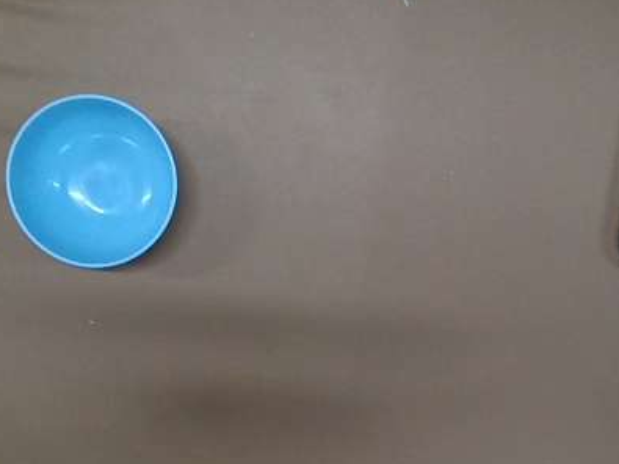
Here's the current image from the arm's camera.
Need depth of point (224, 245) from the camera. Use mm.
537 mm

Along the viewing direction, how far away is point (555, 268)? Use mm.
555 mm

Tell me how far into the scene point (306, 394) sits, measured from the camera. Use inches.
21.6 in

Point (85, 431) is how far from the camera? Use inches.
21.3 in

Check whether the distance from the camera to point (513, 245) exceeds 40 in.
no

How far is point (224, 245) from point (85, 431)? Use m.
0.219 m

